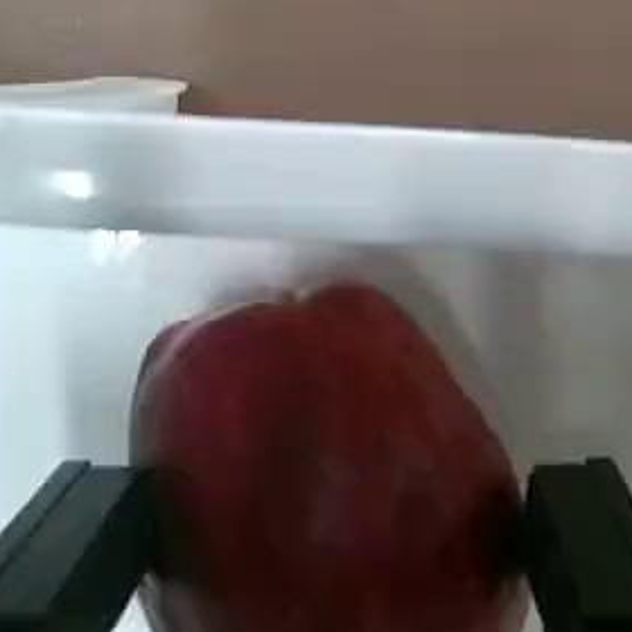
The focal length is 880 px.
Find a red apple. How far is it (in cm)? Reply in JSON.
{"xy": [326, 522], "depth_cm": 11.6}
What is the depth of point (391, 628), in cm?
11.7
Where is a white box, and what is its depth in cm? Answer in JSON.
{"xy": [344, 183], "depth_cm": 8.5}
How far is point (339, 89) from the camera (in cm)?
19.0
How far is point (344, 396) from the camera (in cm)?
12.2
